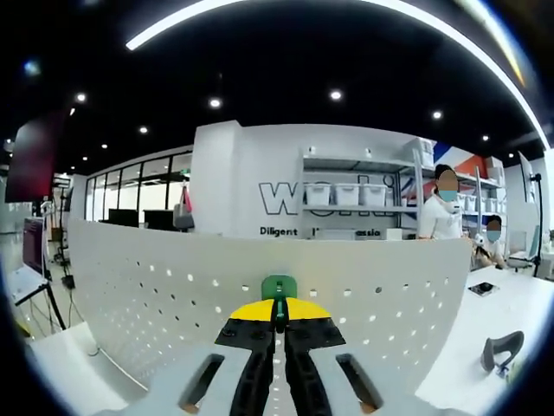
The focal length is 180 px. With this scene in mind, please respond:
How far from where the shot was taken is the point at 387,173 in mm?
2412

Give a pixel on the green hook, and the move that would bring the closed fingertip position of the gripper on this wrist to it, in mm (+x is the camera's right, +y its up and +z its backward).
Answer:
(279, 286), offset (-12, 5, 6)

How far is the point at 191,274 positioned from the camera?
0.455 feet

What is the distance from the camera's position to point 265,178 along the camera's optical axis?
8.646 feet

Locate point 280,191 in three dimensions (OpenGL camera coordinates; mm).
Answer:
(2, 322, -2605)

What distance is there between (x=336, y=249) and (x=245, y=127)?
9.889 ft

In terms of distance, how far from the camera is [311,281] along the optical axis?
12.5 cm

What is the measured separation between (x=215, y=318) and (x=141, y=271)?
9.9 centimetres

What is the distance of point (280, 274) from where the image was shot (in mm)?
128

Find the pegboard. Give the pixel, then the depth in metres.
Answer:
[173, 295], 0.142 metres

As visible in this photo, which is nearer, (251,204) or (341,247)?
(341,247)

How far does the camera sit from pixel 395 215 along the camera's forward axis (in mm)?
2385

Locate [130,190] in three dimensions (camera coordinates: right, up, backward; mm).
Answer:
(-3870, 629, -3539)

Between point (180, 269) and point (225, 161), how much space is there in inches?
99.62

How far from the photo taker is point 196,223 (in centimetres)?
247.5

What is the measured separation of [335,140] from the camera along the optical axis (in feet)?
8.289

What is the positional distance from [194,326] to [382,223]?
2.774 meters

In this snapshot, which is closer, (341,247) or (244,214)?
(341,247)

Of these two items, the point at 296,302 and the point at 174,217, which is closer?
the point at 296,302
